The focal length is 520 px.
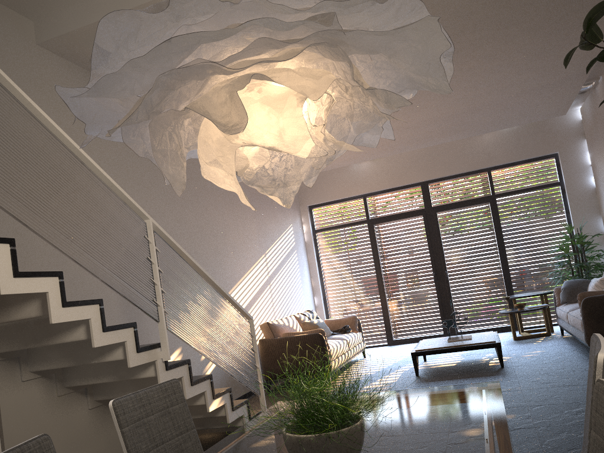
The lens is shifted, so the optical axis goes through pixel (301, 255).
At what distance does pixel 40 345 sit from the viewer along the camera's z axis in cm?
322

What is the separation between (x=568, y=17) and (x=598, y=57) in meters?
1.54

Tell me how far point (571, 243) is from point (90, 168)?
24.3 feet

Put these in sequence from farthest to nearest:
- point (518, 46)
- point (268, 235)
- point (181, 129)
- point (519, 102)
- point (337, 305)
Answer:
point (337, 305)
point (268, 235)
point (519, 102)
point (518, 46)
point (181, 129)

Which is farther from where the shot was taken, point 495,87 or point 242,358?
point 495,87

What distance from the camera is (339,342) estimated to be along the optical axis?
24.2ft

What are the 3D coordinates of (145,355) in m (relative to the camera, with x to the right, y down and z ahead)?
(-1.04, 0.66, 3.46)

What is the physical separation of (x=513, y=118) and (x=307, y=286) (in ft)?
14.9

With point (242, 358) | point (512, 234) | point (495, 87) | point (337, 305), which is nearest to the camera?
point (242, 358)

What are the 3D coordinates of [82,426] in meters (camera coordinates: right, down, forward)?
(-1.69, 1.32, 4.02)

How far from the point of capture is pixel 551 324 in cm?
821

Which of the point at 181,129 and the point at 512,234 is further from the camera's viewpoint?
the point at 512,234

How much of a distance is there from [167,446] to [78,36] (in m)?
3.56

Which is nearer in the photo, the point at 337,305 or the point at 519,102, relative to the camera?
the point at 519,102

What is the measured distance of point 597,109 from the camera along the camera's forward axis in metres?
7.73

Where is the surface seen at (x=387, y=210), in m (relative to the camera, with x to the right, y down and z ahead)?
(1.63, -0.86, 9.93)

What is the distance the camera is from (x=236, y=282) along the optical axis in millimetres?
7030

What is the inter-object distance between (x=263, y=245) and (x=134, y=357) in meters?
4.91

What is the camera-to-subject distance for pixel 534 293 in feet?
28.0

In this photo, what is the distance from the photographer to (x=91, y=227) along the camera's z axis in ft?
10.2

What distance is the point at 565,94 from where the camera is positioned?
24.3 feet

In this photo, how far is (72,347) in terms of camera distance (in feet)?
11.5

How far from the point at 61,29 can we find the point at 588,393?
441 cm
